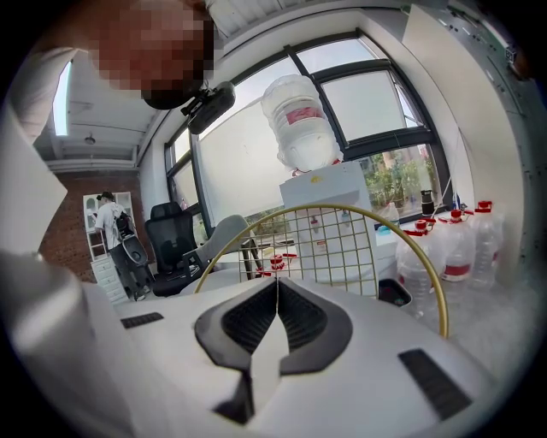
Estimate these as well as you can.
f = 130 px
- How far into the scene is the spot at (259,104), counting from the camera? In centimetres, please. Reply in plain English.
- 114.7 centimetres, roughly.
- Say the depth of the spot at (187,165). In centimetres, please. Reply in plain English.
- It's about 177.4 centimetres away.
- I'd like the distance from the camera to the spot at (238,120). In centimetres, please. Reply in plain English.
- The depth is 127.9 centimetres.
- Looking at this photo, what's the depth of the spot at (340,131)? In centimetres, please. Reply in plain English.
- Its depth is about 84.4 centimetres.
